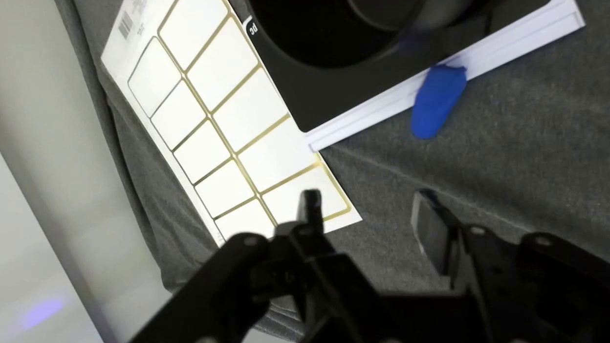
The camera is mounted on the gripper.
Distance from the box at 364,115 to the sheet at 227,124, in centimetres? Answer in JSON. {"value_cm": 16.7}
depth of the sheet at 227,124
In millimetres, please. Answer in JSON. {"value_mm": 384}
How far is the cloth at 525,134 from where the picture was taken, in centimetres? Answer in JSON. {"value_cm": 22.7}
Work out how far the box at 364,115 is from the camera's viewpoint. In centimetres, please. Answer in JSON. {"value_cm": 27.8}
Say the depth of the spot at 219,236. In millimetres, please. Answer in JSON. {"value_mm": 478}
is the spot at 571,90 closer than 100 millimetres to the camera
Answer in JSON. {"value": false}
